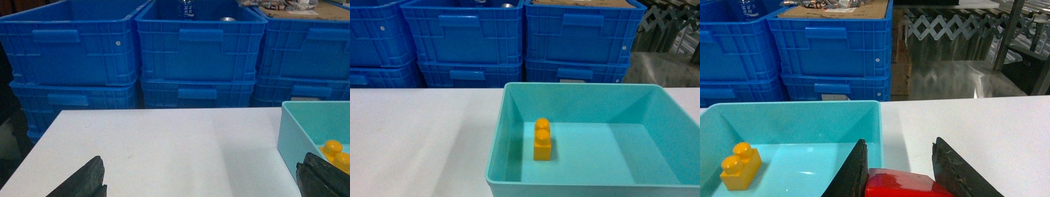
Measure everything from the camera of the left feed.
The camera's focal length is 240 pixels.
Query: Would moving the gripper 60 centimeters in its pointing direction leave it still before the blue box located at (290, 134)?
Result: no
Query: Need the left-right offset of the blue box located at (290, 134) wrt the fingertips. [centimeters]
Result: right: 17.8 centimeters
